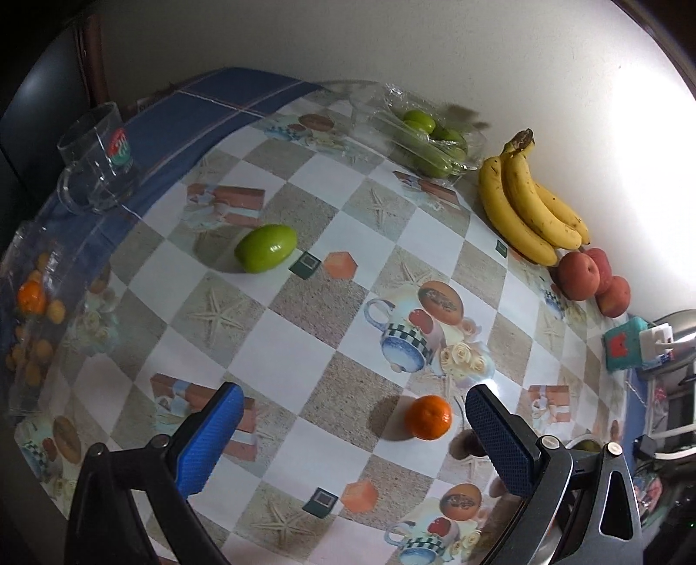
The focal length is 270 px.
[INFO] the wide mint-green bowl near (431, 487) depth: not in frame
[INFO] line length the spot at (466, 116) to the loose green fruit near (266, 248): 38cm
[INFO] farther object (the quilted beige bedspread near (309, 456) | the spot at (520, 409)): not in view
[INFO] the spot at (566, 379) observed depth: 26cm
